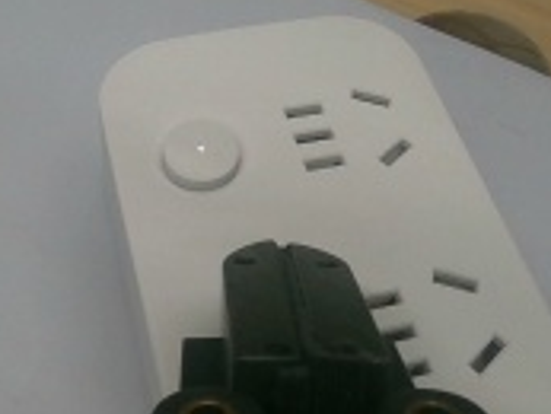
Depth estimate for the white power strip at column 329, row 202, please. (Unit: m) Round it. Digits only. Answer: 0.13
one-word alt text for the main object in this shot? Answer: Outlet
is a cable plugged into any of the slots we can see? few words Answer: No, none visible.
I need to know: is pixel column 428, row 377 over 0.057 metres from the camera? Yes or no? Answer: yes
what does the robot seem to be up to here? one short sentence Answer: It looks like the gripper is reaching in to press a button.
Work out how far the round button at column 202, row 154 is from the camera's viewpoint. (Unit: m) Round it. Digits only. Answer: 0.13
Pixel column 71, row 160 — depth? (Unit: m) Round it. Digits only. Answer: 0.16
